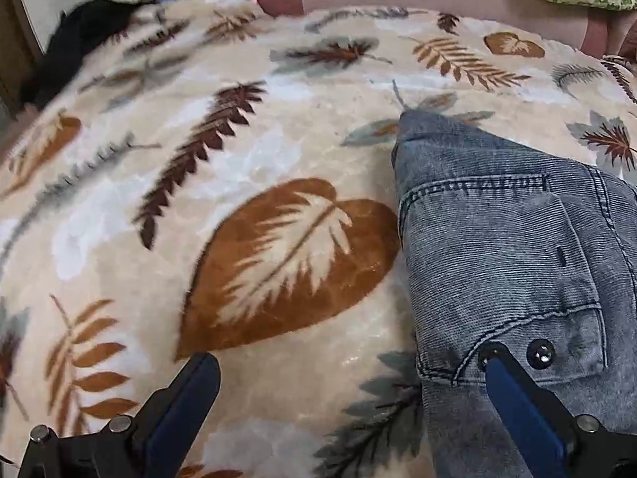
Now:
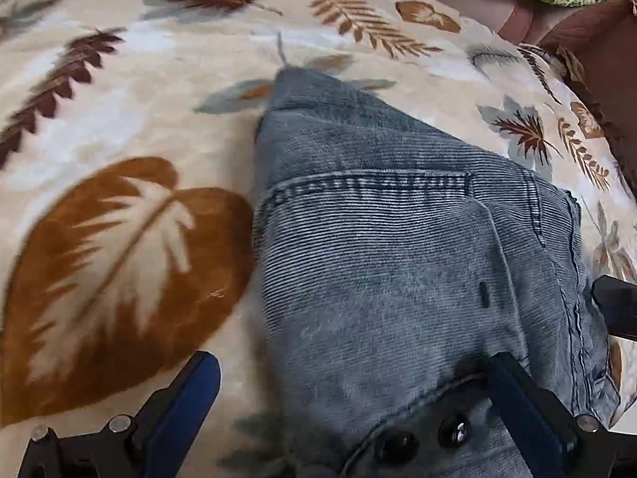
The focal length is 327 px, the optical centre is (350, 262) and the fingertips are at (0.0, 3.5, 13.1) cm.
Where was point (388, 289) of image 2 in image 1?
[488, 250]
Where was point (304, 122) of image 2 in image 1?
[425, 148]
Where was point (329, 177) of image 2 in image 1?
[446, 182]
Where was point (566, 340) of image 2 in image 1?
[631, 297]
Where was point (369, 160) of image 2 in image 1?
[472, 170]
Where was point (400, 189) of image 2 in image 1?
[495, 189]
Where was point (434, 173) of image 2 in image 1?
[518, 176]
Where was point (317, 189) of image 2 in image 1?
[439, 190]
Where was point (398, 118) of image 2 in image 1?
[492, 140]
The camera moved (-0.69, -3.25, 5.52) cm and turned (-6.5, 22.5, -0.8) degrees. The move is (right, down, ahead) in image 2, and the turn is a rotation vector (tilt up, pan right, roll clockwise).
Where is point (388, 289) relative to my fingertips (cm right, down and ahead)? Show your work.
Match in image 1: (488, 250)
Lens distortion: small
Corrected for the turn = (488, 250) rotated by (6.5, -22.5, 0.8) degrees = (353, 215)
Disparity in y = 215 - 289 = -74 px
Pixels from centre = 215 - 262 = -47 px
Depth = (focal length * move down - pixels from centre * move ahead) / disparity = (327 * (-3.25) - (-47) * 5.52) / (-74) = (-1062.75 - (-259.44)) / (-74) = -803.31 / (-74) = 10.9 cm
Right of the camera = (x - centre x) * depth / focal length = (388 - 350) * 10.9 / 327 = 1.3 cm
Down from the camera = (y - centre y) * depth / focal length = (289 - 262) * 10.9 / 327 = 0.9 cm
From the fingertips = (right, down, depth) - fingertips = (1.3, 0.9, 10.9) - (0.0, 3.5, 13.1) = (1.3, -2.6, -2.2) cm
Would the fingertips close on that exact spot? no
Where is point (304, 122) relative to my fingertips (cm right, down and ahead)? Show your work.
Match in image 1: (425, 148)
Lens distortion: small
Corrected for the turn = (425, 148) rotated by (6.5, -22.5, 0.8) degrees = (297, 106)
Disparity in y = 106 - 122 = -16 px
Pixels from centre = 106 - 262 = -156 px
Depth = (focal length * move down - pixels from centre * move ahead) / disparity = (327 * (-3.25) - (-156) * 5.52) / (-16) = (-1062.75 - (-861.12)) / (-16) = -201.63 / (-16) = 12.6 cm
Right of the camera ~ -1.9 cm
Down from the camera ~ -5.8 cm
From the fingertips = (right, down, depth) - fingertips = (-1.9, -5.8, 12.6) - (0.0, 3.5, 13.1) = (-1.9, -9.3, -0.5) cm
Would the fingertips close on that exact spot? no
